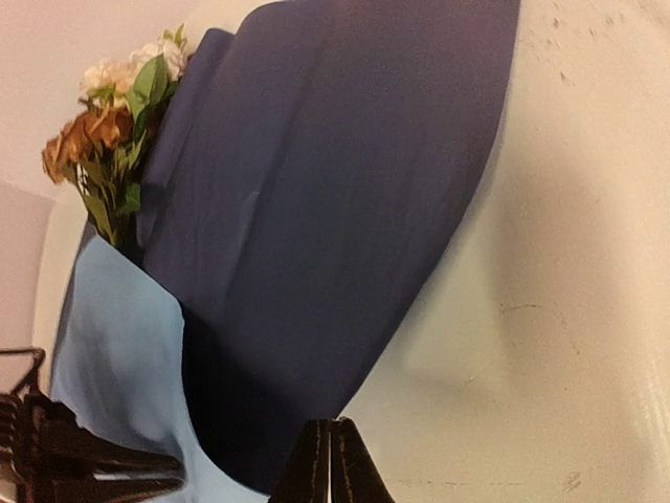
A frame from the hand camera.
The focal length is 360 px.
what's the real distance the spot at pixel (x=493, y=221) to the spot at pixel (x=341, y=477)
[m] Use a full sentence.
Between the spot at pixel (x=493, y=221) and the spot at pixel (x=341, y=477), the distance is 0.103 m.

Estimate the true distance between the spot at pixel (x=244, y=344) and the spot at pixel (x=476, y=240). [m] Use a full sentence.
Measured point to point, the spot at pixel (x=244, y=344) and the spot at pixel (x=476, y=240) are 0.126 m apart.

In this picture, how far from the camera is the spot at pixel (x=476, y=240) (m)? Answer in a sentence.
The distance between the camera and the spot at pixel (x=476, y=240) comes out to 0.128 m.

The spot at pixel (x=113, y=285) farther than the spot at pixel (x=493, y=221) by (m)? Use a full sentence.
Taking the spot at pixel (x=493, y=221) as the reference, the spot at pixel (x=113, y=285) is farther away by 0.109 m.

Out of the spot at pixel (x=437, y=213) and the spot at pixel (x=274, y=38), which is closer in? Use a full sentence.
Between the spot at pixel (x=274, y=38) and the spot at pixel (x=437, y=213), the nearer to the camera turns out to be the spot at pixel (x=437, y=213).

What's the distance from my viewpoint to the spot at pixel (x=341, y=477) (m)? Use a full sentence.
Judging by eye, the spot at pixel (x=341, y=477) is 0.065 m from the camera.

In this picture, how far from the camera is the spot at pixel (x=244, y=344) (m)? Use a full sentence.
The range from the camera to the spot at pixel (x=244, y=344) is 0.184 m.

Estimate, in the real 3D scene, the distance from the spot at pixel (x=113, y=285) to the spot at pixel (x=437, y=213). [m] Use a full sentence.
The distance from the spot at pixel (x=113, y=285) to the spot at pixel (x=437, y=213) is 0.227 m.

